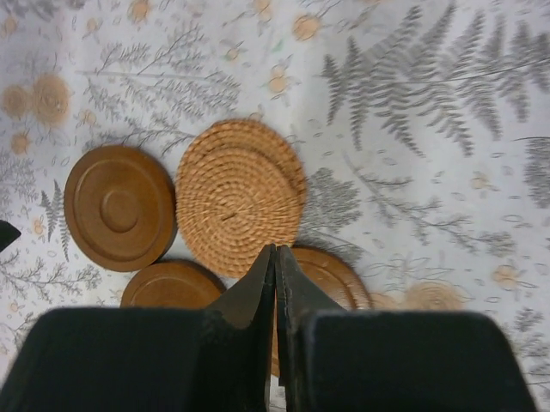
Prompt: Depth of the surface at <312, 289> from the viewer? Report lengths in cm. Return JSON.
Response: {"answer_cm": 9.2}

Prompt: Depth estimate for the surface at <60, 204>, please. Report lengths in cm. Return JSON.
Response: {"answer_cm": 31.3}

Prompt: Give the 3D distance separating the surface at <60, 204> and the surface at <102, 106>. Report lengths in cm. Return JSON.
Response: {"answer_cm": 10.3}

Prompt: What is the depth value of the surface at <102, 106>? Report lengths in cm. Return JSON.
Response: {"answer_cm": 28.8}

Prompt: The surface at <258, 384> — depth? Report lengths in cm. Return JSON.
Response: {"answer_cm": 6.5}

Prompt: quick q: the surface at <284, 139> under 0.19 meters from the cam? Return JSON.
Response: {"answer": false}

